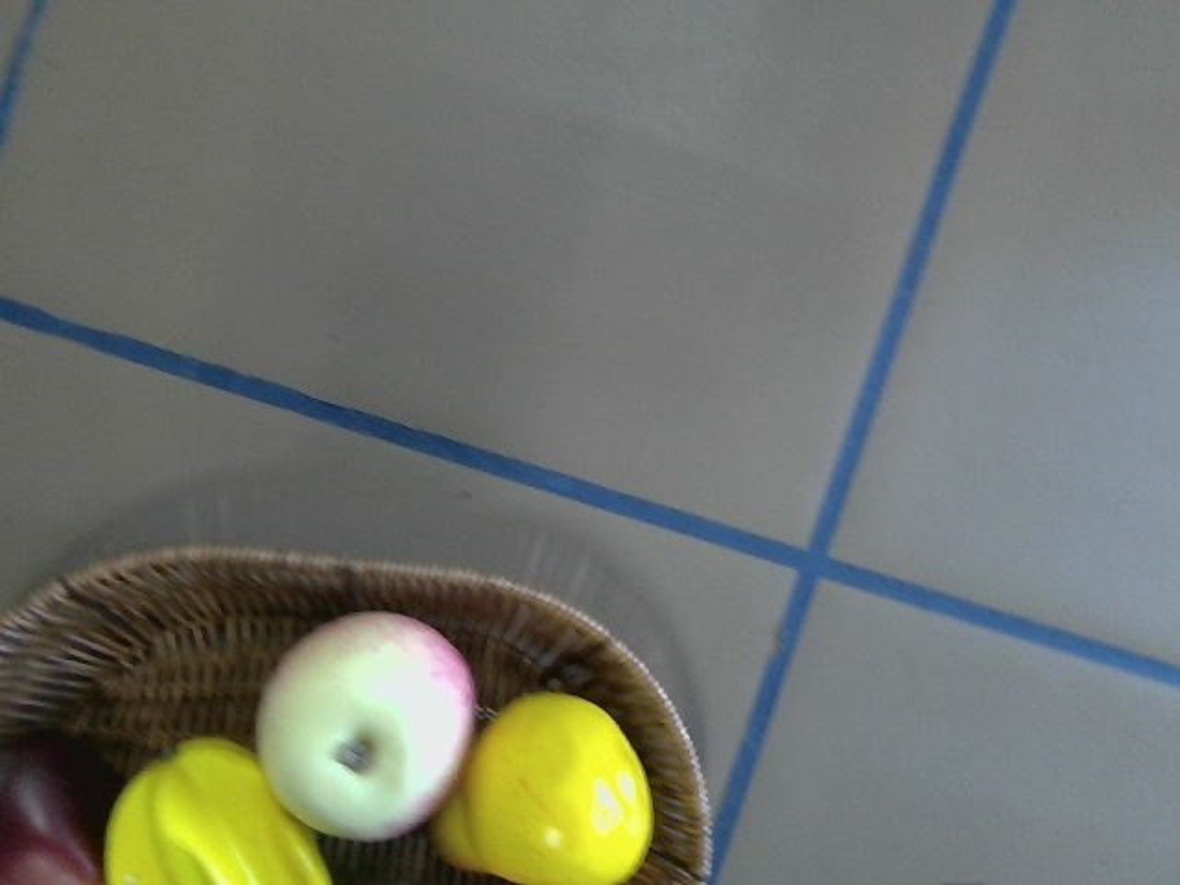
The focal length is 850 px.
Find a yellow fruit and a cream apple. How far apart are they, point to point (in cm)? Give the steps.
Yellow fruit: at (550, 802), depth: about 29.7 cm
Cream apple: at (365, 710), depth: about 29.8 cm
Offset across the image: about 7.2 cm
Depth offset = 29.8 - 29.7 = 0.1 cm
Distance = sqrt(offset across the image^2 + depth offset^2) = sqrt(7.2^2 + 0.1^2) = 7.2 cm
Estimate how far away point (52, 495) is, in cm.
36.7
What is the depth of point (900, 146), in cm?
38.6
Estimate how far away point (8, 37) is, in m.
0.366
